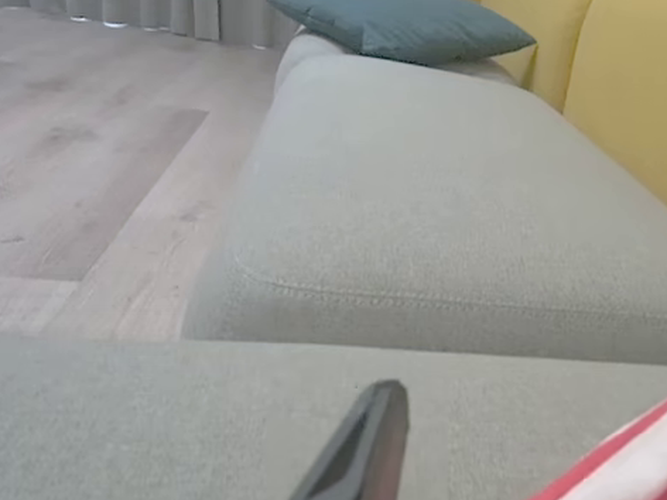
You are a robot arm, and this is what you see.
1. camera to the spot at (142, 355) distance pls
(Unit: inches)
That's 16.5 inches.
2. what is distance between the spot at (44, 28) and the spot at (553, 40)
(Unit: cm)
My estimate is 237.6 centimetres.
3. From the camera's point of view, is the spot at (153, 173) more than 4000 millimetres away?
No
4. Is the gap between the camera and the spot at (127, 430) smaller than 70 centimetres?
Yes
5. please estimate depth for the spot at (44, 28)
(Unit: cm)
It's roughly 333.7 centimetres from the lens.
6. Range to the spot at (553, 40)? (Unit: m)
I'd say 1.664 metres.
